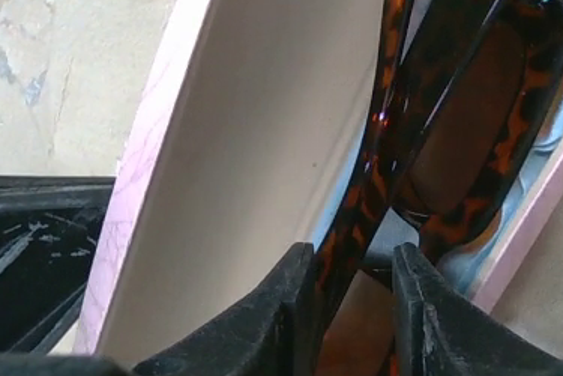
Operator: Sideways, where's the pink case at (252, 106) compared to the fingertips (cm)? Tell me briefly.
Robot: Maybe 2.3cm to the left.
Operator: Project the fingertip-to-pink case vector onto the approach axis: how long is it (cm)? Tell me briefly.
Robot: Approx. 1.8cm.
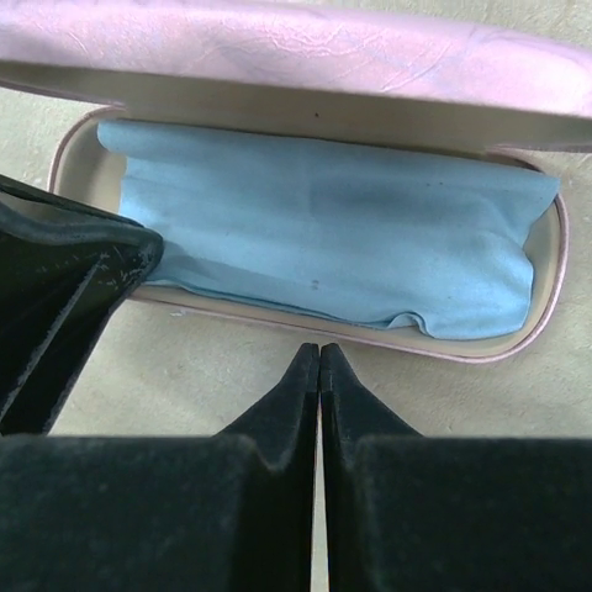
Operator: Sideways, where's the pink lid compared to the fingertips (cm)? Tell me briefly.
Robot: Maybe 4.0cm to the right.
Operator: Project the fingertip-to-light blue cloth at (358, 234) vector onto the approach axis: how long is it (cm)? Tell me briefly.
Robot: Approx. 3.1cm.
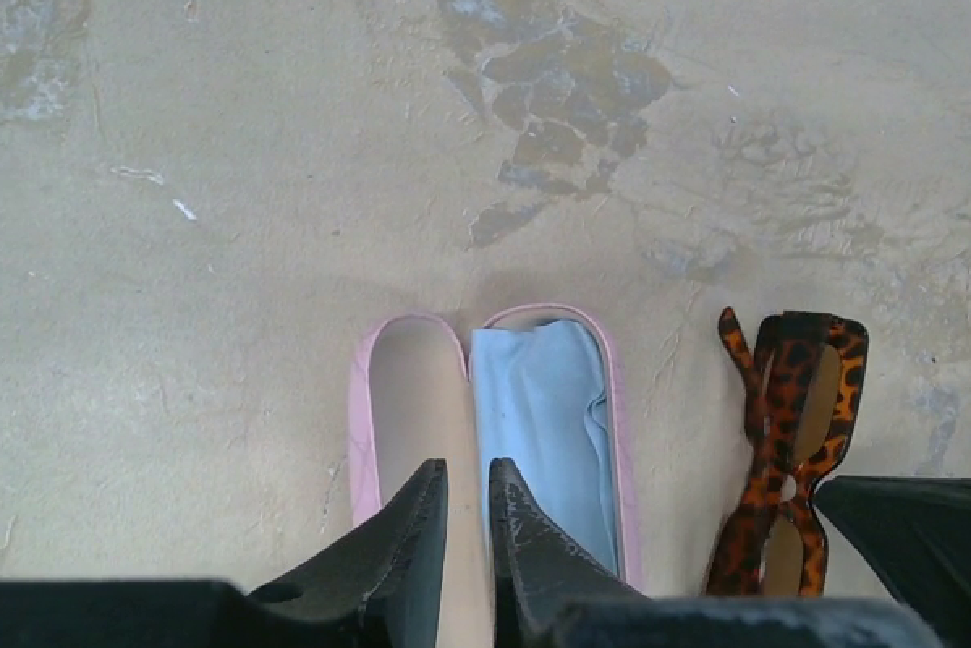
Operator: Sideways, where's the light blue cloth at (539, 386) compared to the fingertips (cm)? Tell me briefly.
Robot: Maybe 2.2cm to the right.
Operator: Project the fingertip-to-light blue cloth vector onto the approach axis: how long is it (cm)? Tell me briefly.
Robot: Approx. 6.9cm.
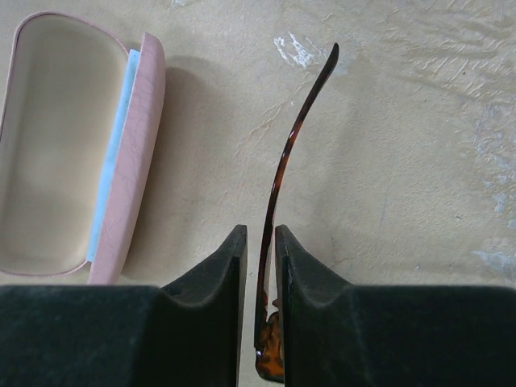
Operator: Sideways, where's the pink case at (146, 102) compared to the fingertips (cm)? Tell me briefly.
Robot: Maybe 5.5cm to the left.
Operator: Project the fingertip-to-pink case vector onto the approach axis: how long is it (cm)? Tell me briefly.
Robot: Approx. 4.8cm.
